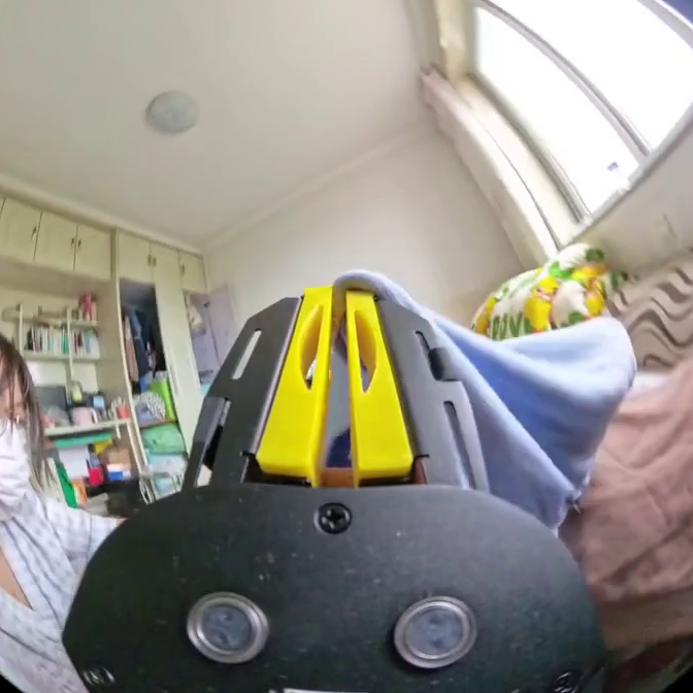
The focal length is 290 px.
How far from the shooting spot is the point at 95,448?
203.2cm

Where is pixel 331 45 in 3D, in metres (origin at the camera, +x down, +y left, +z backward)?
(-2.126, 0.095, -1.364)

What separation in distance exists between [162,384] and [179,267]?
148.2 cm

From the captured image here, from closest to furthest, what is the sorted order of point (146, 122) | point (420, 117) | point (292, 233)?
point (146, 122)
point (420, 117)
point (292, 233)

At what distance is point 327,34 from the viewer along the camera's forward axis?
1.258 meters

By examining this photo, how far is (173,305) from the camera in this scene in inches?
116.73

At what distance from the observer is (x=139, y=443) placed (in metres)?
2.199

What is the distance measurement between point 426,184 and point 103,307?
140.49 inches

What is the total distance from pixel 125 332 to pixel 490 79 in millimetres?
3899

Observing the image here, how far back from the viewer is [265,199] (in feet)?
10.093

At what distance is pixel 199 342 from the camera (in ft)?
11.092

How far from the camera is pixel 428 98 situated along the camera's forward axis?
191.4 cm

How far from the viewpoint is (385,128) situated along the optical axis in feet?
7.969

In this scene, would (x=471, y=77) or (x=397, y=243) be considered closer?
(x=471, y=77)

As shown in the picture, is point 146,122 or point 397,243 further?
point 397,243

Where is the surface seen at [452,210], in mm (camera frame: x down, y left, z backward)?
(-1254, -1024, -2470)

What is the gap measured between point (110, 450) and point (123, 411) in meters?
0.384

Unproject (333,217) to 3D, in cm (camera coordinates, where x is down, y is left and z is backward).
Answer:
(-138.3, 13.8, -293.0)

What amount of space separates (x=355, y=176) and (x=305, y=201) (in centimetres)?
64.5

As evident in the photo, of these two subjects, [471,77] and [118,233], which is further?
[118,233]

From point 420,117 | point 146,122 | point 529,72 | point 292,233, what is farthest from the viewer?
point 292,233

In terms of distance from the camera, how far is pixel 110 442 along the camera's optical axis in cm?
213.8

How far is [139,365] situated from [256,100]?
265.9cm
